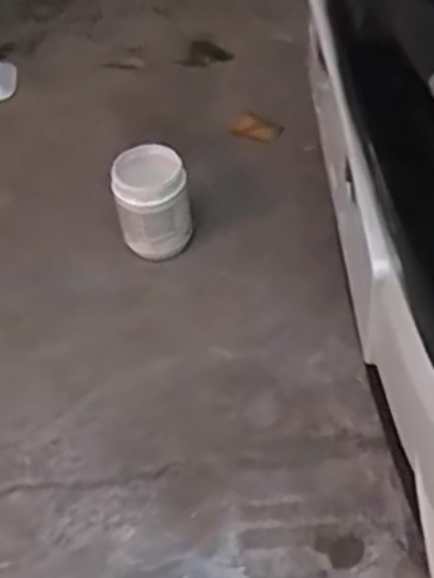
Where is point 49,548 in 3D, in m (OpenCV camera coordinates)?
(-0.179, 0.276, 0.861)

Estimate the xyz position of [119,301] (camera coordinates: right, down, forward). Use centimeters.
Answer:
(-12.8, 1.6, 106.2)

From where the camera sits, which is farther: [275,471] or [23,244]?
[23,244]

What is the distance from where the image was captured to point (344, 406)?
0.95 metres

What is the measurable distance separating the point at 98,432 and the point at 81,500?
0.08m

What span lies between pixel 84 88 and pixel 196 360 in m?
0.52

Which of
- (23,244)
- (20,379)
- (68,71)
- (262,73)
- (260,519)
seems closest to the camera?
(260,519)

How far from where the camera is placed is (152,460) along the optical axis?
0.91m

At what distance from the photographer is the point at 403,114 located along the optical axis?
21.23 inches

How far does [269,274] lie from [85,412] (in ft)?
0.98

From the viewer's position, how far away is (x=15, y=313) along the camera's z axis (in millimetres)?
1052

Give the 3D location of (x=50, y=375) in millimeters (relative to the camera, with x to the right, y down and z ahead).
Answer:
(-205, 107, 997)

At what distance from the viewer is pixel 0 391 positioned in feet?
3.22

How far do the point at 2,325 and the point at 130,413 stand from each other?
0.726 feet

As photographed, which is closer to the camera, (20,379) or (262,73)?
(20,379)

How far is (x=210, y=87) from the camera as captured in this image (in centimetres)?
137.1

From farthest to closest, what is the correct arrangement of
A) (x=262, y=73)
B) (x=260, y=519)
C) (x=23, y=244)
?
(x=262, y=73) → (x=23, y=244) → (x=260, y=519)

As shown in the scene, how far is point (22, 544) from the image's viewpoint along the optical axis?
86.2 cm

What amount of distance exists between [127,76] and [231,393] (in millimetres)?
595

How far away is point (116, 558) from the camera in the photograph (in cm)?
85.1

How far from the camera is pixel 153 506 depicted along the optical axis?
2.875 ft

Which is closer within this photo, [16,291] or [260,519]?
[260,519]

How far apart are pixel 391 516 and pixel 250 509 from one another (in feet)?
0.49
